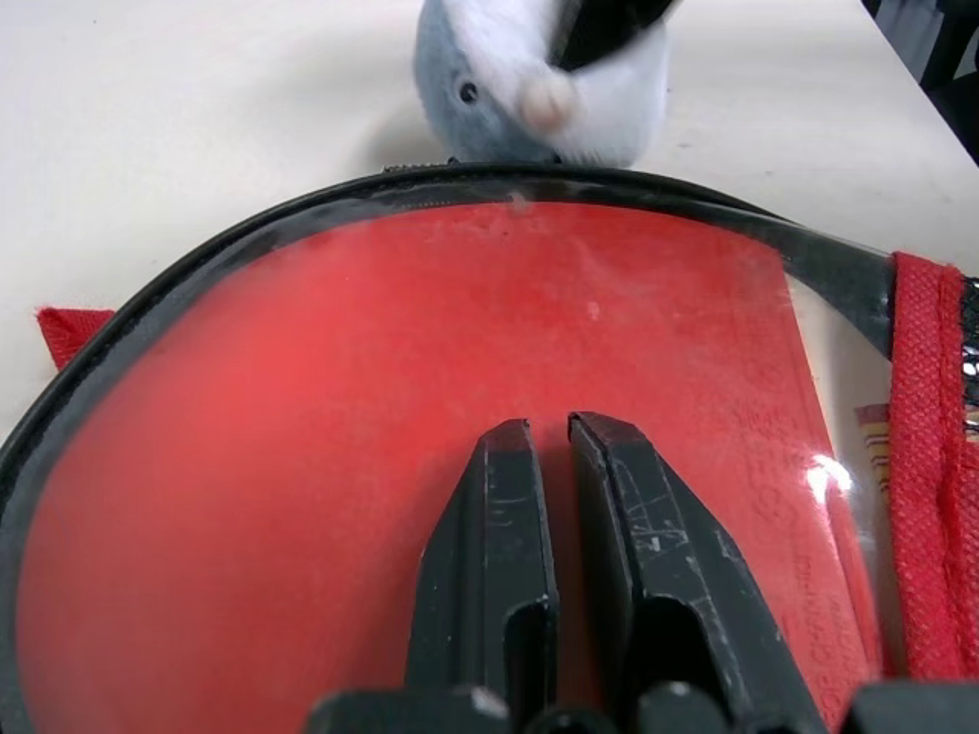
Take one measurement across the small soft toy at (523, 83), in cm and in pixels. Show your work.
Physical span ~ 6.8 cm
Endpoints: (416, 83), (666, 83)
Span in the image = 666 - 416 = 250 px
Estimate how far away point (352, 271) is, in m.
0.14
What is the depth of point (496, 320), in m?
0.13
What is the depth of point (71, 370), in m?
0.12
